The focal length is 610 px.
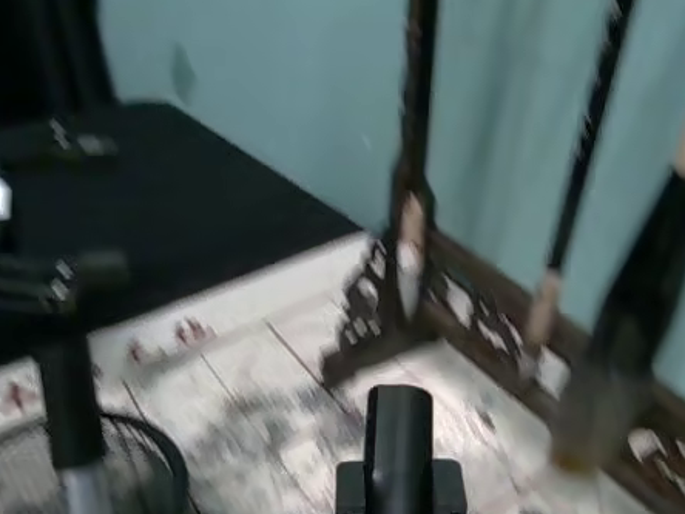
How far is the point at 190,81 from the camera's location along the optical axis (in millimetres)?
673

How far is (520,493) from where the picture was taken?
0.289 meters

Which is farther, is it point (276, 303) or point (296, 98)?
point (296, 98)

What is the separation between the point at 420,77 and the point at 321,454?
0.624 ft

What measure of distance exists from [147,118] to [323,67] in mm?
199

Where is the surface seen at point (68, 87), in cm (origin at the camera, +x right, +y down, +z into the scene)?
(-35.8, -22.2, 82.2)

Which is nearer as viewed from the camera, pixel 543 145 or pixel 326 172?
pixel 543 145

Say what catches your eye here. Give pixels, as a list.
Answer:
- water-based marker [400,459]

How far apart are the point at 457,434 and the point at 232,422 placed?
0.122 metres

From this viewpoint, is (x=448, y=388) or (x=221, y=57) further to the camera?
(x=221, y=57)

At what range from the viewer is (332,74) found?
50.2 cm

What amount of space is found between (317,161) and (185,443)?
31.1cm

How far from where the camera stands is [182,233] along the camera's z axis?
46.6 cm

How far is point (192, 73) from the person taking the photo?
2.180ft

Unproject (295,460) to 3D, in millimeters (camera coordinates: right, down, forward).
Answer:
(-24, 105, 307)

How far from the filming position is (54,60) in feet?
2.651

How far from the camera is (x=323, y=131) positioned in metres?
0.538

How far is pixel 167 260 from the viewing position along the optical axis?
17.40 inches
